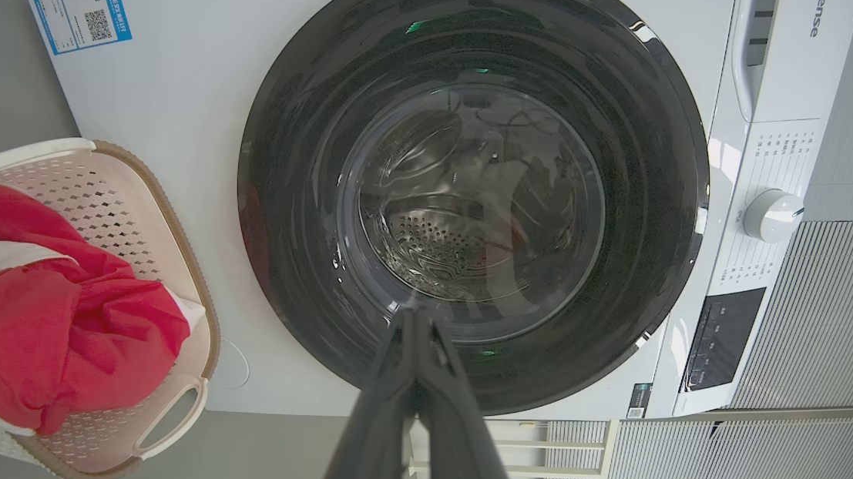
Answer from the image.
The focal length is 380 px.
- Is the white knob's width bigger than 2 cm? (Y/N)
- Y
